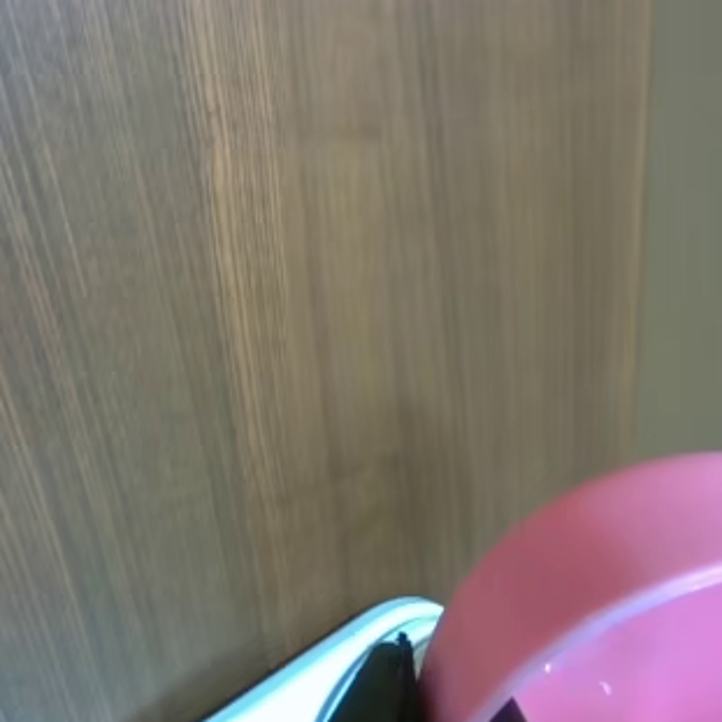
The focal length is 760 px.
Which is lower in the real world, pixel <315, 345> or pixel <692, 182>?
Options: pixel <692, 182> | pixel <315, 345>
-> pixel <315, 345>
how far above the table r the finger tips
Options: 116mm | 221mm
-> 221mm
